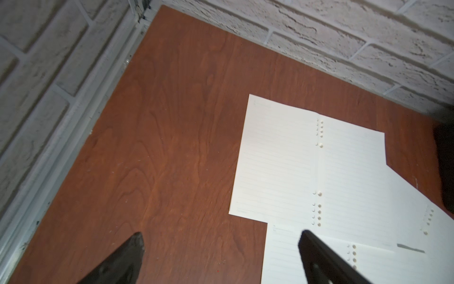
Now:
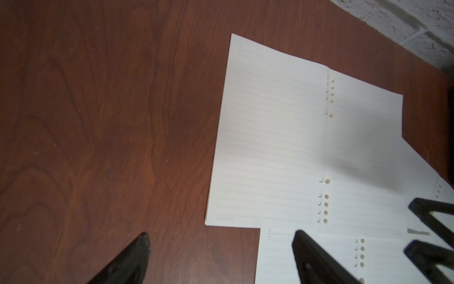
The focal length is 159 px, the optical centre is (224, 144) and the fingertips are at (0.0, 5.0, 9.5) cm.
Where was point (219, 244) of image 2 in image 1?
[237, 230]
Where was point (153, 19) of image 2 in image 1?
[203, 88]
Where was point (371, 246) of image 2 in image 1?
[362, 252]
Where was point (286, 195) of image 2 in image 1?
[287, 200]
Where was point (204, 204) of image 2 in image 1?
[229, 200]
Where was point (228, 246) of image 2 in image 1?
[244, 232]
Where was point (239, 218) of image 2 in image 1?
[252, 213]
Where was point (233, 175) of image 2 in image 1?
[248, 183]
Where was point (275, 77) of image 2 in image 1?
[278, 120]
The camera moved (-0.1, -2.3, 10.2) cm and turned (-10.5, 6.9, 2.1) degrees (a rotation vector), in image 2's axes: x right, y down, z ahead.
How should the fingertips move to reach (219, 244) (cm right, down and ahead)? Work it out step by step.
Same point in image 1: (237, 230)
Lens distortion: small
Without the rotation = (237, 230) rotated by (10.5, -6.9, -2.1) degrees = (220, 195)
Shift in y = 195 − 244 = -49 px
Pixels from centre = 195 − 144 = 51 px
Depth = (focal length × move down − pixels from centre × move ahead) / shift = (159 × (-2.3) − 51 × 10.2) / (-49) = (-365.7 − 520.2) / (-49) = -885.9 / (-49) = 18.1 cm
Right of the camera ≈ -0.6 cm
Down from the camera ≈ 10.7 cm
From the fingertips = (right, down, depth) − fingertips = (-0.6, 10.7, 18.1) − (0.0, 5.0, 9.5) = (-0.6, 5.7, 8.6) cm
Would the fingertips close on that exact spot? no
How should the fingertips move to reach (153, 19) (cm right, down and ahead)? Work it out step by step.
Same point in image 1: (203, 88)
Lens distortion: small
Without the rotation = (203, 88) rotated by (10.5, -6.9, -2.1) degrees = (177, 52)
Shift in y = 52 − 19 = 33 px
Pixels from centre = 52 − 144 = -92 px
Depth = (focal length × move down − pixels from centre × move ahead) / shift = (159 × (-2.3) − (-92) × 10.2) / 33 = (-365.7 − (-938.4)) / 33 = 572.7 / 33 = 17.4 cm
Right of the camera ≈ -7.7 cm
Down from the camera ≈ -12.8 cm
From the fingertips = (right, down, depth) − fingertips = (-7.7, -12.8, 17.4) − (0.0, 5.0, 9.5) = (-7.7, -17.8, 7.9) cm
Would the fingertips close on that exact spot? no
